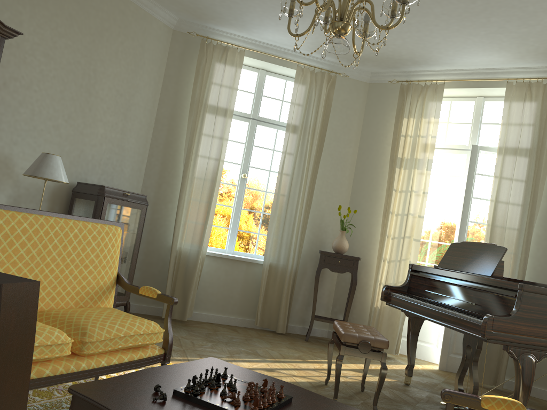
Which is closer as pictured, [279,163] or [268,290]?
[268,290]

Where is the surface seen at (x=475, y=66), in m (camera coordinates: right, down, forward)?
(2.41, -1.65, 5.65)

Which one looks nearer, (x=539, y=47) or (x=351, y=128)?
(x=539, y=47)

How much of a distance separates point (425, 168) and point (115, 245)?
4.07m

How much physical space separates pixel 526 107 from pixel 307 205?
2765mm

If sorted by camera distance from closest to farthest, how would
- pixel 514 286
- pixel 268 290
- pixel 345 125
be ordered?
1. pixel 514 286
2. pixel 268 290
3. pixel 345 125

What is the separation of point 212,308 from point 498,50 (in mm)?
4433

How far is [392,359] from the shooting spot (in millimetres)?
5644

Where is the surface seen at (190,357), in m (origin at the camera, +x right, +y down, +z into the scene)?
(-0.73, 1.35, 4.20)

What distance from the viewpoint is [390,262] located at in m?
5.79

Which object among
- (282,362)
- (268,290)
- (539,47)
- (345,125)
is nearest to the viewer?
(282,362)

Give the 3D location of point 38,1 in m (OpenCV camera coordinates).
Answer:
(-2.18, -1.89, 4.40)

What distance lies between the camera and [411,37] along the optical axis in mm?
5198

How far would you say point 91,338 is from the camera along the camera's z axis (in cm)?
234

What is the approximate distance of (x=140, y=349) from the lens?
8.79 ft

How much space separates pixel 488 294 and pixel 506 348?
0.45 m

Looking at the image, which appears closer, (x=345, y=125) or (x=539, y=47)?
(x=539, y=47)

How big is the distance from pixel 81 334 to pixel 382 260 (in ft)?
13.8

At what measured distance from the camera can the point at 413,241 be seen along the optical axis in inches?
226

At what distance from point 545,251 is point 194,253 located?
392 cm

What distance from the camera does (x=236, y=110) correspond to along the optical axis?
6.37 m

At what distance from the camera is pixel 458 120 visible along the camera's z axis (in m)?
6.14

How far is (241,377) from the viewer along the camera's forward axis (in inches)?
87.5
